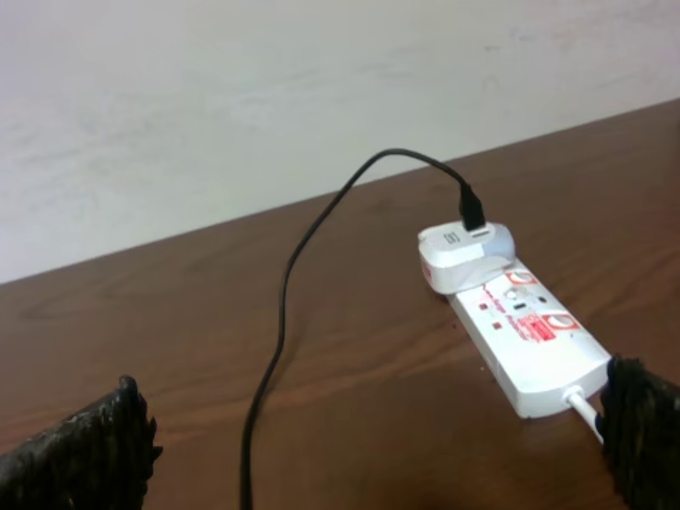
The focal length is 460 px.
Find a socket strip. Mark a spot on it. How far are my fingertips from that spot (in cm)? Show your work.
Where the fingertips would meet: pixel (361, 422), depth ≈ 9.5 cm
Socket strip: pixel (544, 356), depth ≈ 27.5 cm
Forward = object depth - fingertip depth = 27.5 - 9.5 = 18.0 cm
Right of the fingertips ≈ 11.0 cm
Down from the fingertips ≈ 2.7 cm
Total distance = √(forward² + right² + down²) = √(18.0² + 11.0² + 2.7²) = 21.3 cm
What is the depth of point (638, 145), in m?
0.550
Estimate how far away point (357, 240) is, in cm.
49.9
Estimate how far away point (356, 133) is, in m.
0.594
